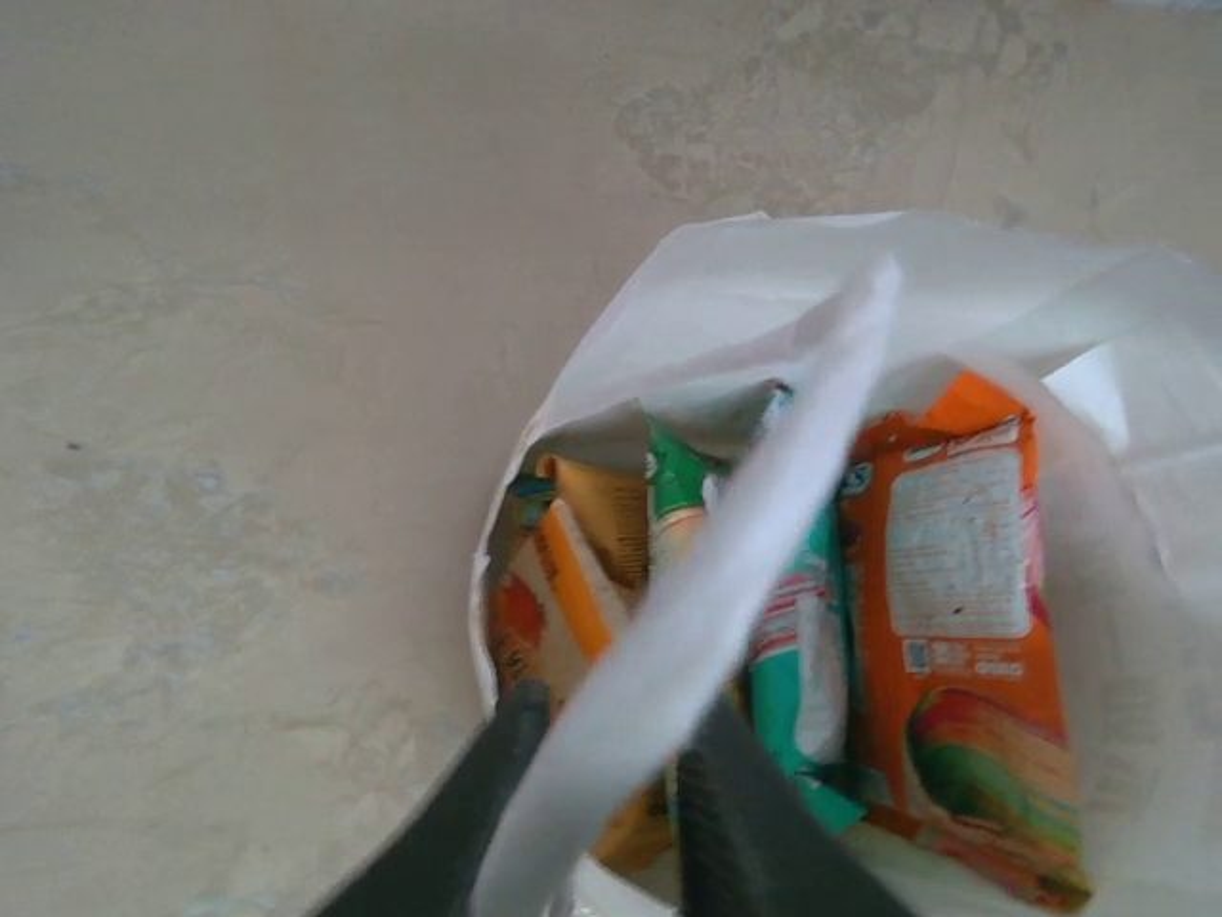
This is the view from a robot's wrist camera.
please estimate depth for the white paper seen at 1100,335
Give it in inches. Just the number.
8.3
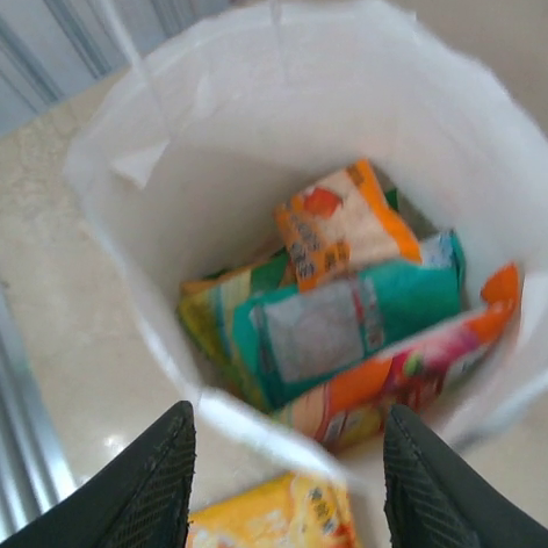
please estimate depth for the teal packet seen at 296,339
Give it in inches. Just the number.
10.8
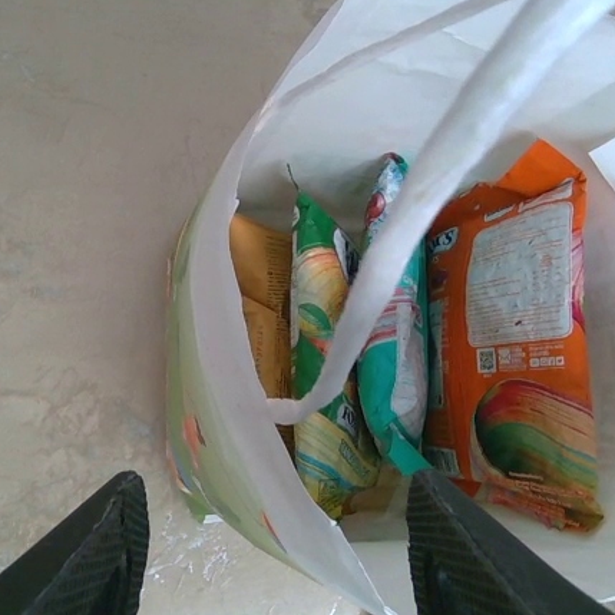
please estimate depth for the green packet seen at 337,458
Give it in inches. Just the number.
10.0
